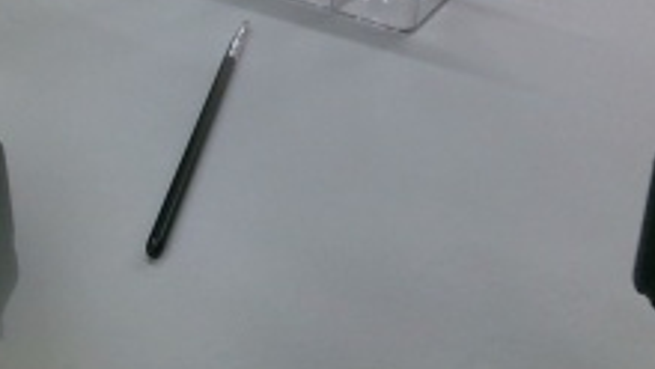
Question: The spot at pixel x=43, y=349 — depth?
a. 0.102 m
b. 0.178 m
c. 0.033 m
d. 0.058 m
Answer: b.

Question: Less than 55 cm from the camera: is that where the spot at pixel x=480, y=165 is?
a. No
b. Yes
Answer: b.

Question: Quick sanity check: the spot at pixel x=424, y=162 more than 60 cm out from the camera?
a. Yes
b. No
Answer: b.

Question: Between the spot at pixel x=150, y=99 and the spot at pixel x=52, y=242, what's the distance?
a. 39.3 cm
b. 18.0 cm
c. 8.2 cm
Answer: c.

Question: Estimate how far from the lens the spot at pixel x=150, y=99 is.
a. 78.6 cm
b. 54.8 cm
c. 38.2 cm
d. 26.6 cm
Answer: d.

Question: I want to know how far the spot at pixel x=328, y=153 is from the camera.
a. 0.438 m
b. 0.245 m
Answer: b.

